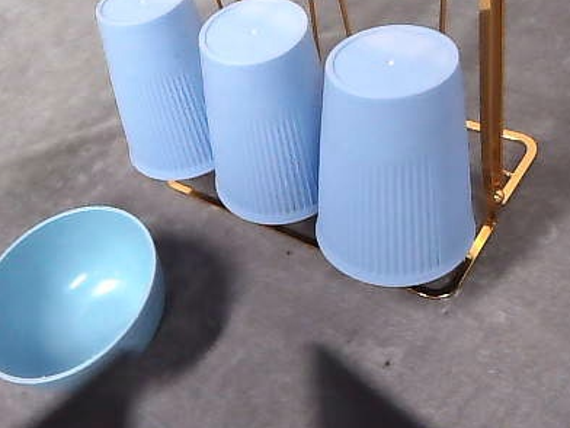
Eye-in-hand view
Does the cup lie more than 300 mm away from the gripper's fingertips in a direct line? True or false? false
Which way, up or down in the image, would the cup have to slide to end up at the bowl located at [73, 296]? down
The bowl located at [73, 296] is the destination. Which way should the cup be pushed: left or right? left
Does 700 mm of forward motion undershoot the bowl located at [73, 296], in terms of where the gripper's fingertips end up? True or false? false
